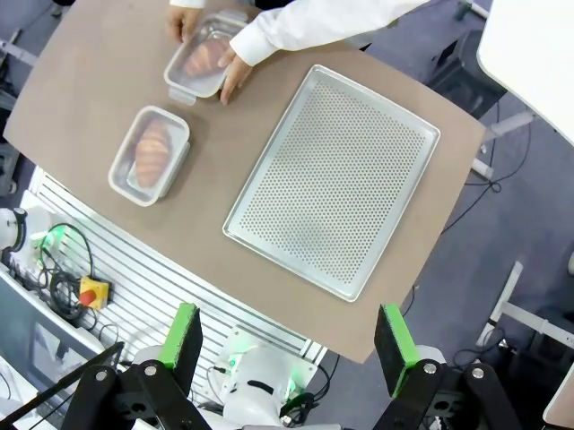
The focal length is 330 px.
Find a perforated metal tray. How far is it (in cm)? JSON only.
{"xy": [324, 199], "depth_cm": 64.5}
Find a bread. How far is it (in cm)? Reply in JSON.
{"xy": [202, 62], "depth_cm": 64.1}
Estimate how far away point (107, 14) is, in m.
0.663
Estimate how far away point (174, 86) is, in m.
0.608
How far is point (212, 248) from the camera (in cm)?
66.2
